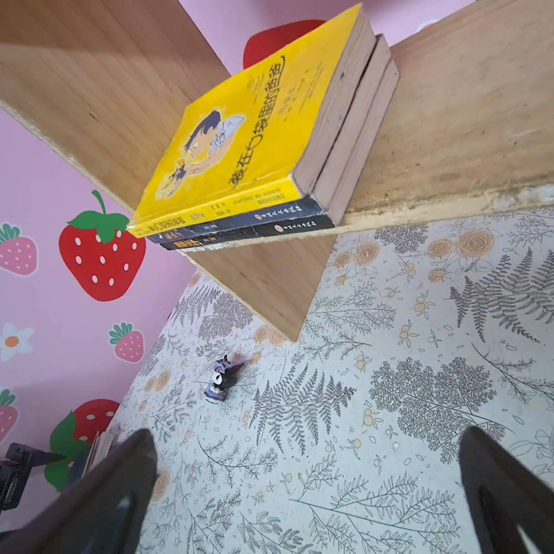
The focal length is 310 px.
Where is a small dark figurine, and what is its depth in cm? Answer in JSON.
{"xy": [225, 372], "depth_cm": 45.6}
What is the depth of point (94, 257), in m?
0.675
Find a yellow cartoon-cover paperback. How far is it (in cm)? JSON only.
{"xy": [228, 162], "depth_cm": 21.4}
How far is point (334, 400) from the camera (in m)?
0.361
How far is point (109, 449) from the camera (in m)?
0.567
